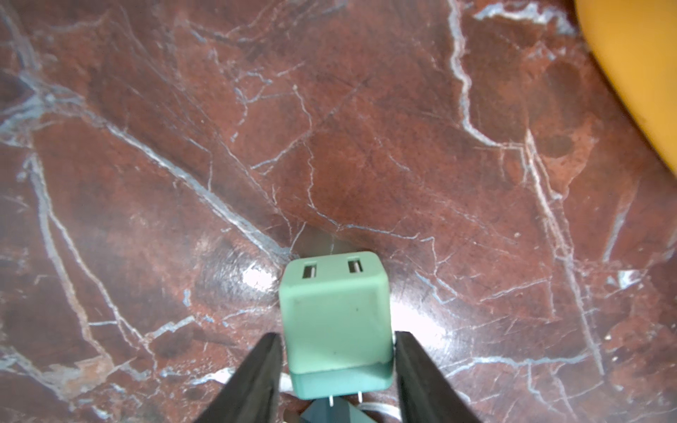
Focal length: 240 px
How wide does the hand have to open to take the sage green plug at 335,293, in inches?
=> 1.5 in
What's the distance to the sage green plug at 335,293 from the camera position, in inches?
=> 3.3 in
